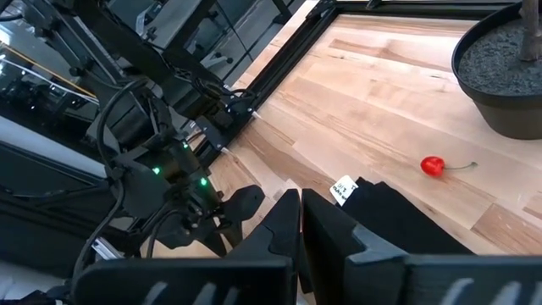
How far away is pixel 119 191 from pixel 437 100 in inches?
16.82

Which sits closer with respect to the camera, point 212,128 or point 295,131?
point 295,131

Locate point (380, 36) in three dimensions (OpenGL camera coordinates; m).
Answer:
(0.199, 0.224, -0.523)

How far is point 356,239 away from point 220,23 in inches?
148.56

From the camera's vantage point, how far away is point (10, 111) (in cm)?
284.7

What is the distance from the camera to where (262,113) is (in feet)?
2.059

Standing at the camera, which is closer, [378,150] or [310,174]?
[378,150]

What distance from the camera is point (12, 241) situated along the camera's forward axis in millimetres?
517

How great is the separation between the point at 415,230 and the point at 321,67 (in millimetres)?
394

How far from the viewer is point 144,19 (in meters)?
1.448

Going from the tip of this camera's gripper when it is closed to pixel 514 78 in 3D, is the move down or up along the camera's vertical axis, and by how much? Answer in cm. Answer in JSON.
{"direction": "up", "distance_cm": 8.8}

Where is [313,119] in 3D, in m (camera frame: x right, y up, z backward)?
(0.070, 0.063, -0.515)

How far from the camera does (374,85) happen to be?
1.535 ft

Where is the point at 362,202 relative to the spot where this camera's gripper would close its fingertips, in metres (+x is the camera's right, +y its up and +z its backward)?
(0.103, -0.046, -0.251)

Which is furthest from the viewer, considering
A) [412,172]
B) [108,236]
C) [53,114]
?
[53,114]

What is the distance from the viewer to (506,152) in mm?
299

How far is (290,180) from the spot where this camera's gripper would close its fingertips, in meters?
0.364

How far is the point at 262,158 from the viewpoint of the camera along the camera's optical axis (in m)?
0.546

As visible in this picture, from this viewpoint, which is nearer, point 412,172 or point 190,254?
point 412,172

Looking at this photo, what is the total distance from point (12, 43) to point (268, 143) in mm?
3557

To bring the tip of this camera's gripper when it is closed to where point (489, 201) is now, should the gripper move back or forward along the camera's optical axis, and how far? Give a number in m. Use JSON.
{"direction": "forward", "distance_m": 0.176}

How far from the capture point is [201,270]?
35mm

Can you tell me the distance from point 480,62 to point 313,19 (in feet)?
1.583

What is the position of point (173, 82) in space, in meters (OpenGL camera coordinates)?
(-0.197, 0.135, -0.520)

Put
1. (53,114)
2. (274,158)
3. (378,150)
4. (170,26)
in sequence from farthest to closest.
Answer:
(53,114), (170,26), (274,158), (378,150)

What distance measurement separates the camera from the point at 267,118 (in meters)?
0.608

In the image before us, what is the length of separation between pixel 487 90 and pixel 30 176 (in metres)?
3.541
